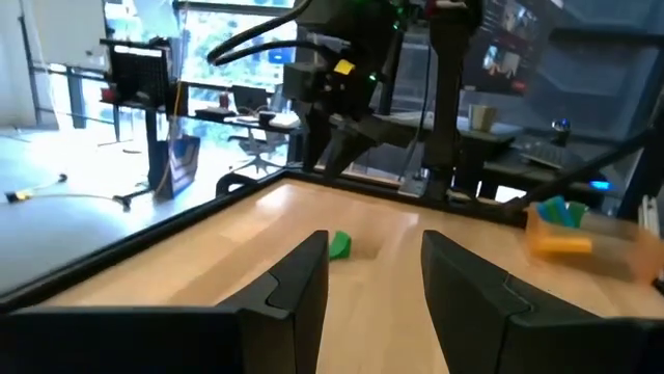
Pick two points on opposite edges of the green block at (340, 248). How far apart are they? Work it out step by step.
True span ≈ 4.0 cm
Edge pixels: (340, 232), (340, 258)
Span in the image = 258 − 232 = 26 px
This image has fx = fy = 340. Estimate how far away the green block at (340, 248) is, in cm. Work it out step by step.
Distance from the camera = focal length × true span ÷ span in the image = 340 × 4.0 ÷ 26 = 52.3 cm
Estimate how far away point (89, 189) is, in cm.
290.4
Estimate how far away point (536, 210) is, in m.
0.601
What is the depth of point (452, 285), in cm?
8.0
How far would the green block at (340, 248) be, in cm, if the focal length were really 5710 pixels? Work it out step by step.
Distance from the camera = focal length × true span ÷ span in the image = 5710 × 4.0 ÷ 26 = 878.5 cm
